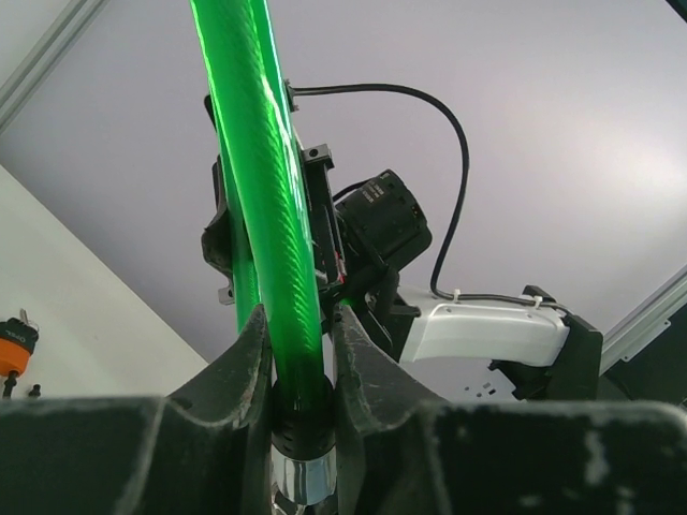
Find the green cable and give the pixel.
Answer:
(268, 161)

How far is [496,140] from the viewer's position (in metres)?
0.782

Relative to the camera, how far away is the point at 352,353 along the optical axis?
10.0 centimetres

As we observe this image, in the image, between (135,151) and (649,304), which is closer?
(135,151)

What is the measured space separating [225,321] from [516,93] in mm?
624

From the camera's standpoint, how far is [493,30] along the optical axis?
756 millimetres

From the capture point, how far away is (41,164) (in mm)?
765

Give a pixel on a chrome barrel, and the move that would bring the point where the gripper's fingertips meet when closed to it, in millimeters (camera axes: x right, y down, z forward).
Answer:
(303, 476), offset (2, 36, -36)

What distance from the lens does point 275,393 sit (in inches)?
3.86

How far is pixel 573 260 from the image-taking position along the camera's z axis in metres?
0.814

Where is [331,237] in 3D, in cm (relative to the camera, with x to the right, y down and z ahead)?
(-0.8, -1.2, 27.8)

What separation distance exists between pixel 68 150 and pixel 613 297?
3.208 feet

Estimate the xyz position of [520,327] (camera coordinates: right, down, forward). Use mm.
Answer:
(164, 66, 443)

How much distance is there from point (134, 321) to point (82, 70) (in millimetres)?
437

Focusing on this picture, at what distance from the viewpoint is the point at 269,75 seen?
90 mm

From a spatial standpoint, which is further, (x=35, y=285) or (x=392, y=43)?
(x=392, y=43)

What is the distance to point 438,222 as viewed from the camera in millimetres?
797

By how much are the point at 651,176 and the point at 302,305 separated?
0.879 meters

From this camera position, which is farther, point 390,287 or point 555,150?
point 555,150
